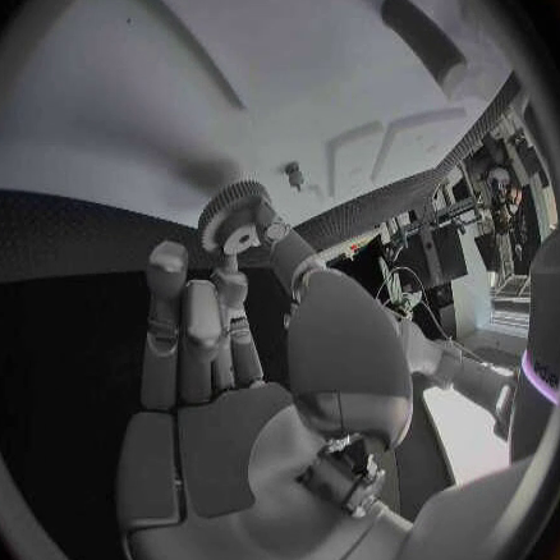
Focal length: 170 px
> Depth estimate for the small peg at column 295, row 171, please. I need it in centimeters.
14.5 cm
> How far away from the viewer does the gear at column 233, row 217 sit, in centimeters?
11.3 cm
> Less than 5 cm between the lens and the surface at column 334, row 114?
no
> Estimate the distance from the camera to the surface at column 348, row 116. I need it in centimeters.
10.6 cm
